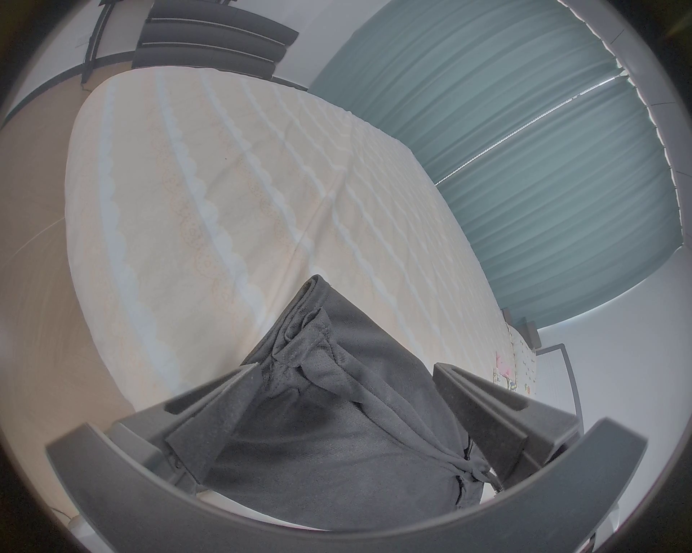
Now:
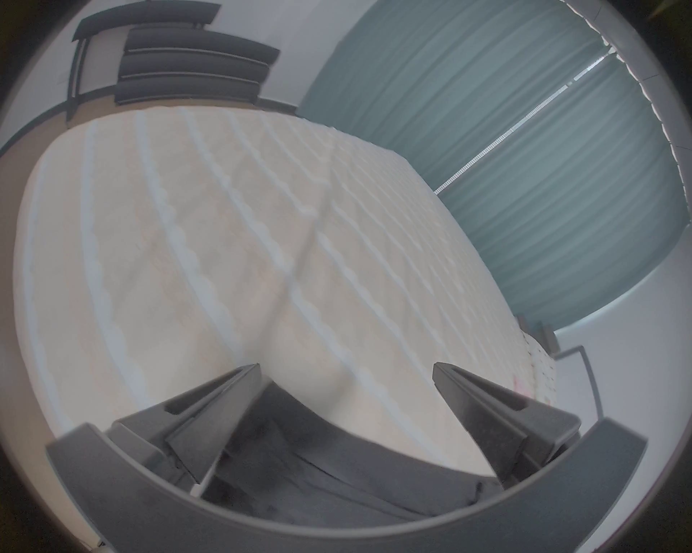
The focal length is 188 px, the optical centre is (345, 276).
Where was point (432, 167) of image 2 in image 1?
[433, 160]
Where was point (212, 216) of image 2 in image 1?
[274, 157]
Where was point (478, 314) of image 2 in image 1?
[465, 286]
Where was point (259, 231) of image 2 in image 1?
[307, 174]
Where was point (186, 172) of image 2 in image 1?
[250, 124]
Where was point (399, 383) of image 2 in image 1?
[402, 302]
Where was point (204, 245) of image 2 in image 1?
[271, 172]
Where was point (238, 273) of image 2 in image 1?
[296, 195]
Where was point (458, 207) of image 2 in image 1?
[455, 200]
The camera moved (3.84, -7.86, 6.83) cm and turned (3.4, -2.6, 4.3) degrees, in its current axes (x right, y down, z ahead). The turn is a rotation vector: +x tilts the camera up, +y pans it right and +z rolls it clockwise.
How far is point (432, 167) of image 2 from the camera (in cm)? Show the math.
In image 1: (433, 160)
Lens distortion: too large to triangulate
Depth ≈ 124.4 cm
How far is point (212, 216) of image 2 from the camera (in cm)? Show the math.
In image 1: (274, 157)
Lens distortion: too large to triangulate
Depth ≈ 15.9 cm
